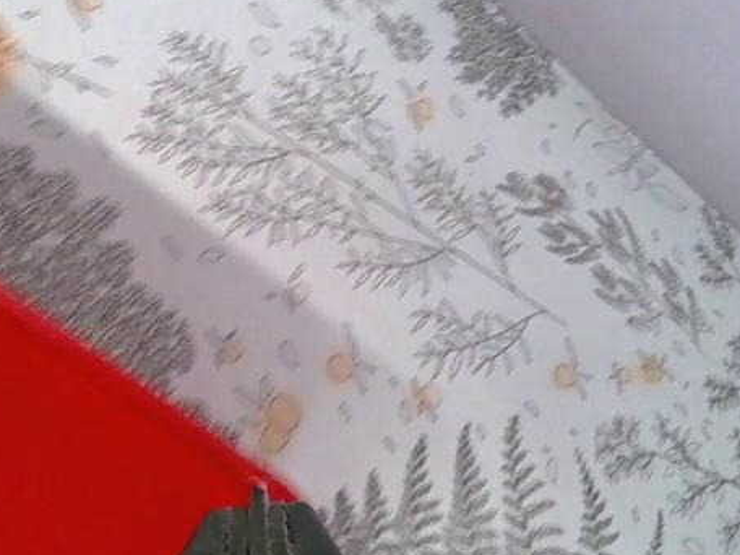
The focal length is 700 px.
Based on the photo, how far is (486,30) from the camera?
0.271m

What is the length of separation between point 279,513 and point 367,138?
0.171 m

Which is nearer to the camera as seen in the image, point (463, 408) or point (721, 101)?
point (463, 408)

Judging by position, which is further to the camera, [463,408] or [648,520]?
[648,520]

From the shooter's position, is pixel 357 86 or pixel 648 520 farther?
pixel 648 520

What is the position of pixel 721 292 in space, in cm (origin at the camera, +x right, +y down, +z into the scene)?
(13.8, 0.7, 30.6)

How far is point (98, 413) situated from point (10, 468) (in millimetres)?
26

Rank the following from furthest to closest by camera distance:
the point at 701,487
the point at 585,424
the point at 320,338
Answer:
the point at 701,487 → the point at 585,424 → the point at 320,338

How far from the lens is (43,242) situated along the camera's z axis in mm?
182

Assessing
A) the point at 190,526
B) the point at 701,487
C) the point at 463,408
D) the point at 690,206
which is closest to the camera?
the point at 190,526

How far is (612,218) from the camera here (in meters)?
0.285

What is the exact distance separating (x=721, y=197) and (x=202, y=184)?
0.218 m

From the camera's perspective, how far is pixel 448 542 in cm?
22.7

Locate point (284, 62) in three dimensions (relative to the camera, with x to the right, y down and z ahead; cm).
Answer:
(-2.9, -7.0, 22.8)

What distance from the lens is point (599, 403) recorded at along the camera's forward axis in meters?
0.266

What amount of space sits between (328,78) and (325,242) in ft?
0.185

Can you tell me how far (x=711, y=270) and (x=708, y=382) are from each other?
45 millimetres

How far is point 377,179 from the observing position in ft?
0.780

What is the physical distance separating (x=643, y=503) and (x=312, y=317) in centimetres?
14.4

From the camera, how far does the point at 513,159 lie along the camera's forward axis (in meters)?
0.267

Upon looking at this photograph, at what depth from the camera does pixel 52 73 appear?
19.1 cm

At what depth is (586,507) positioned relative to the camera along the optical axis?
0.838ft

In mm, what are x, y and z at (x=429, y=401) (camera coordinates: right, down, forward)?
(18, 41, 232)
